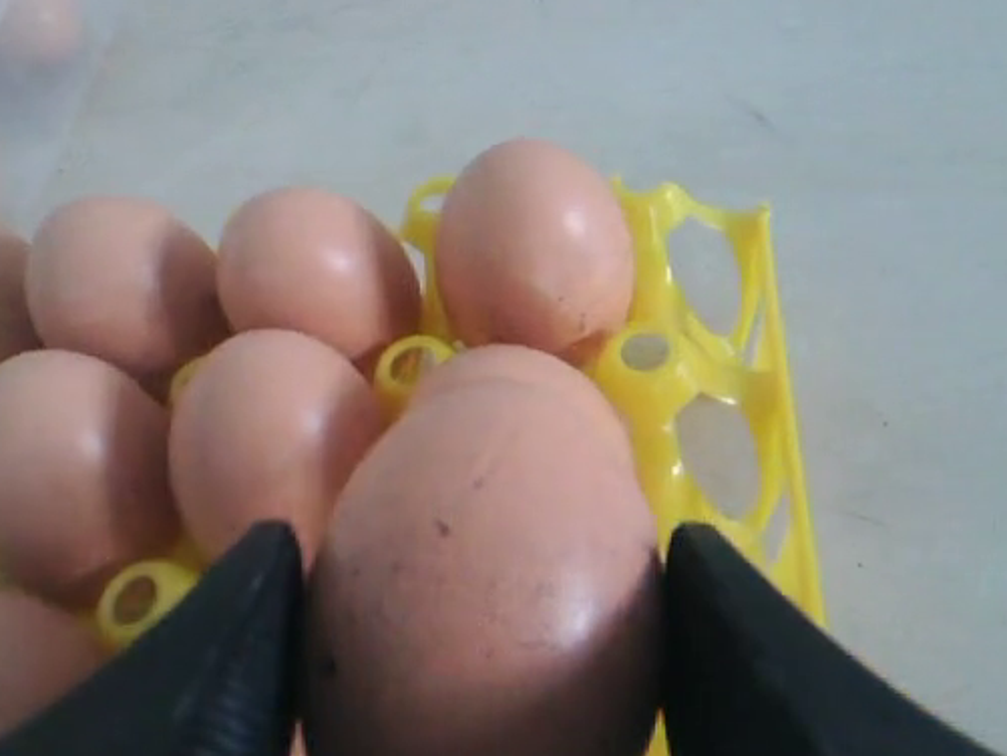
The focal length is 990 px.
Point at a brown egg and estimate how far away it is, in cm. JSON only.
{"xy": [487, 594], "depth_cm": 9.6}
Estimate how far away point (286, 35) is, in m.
0.38
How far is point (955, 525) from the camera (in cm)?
20.8
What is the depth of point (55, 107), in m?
0.38
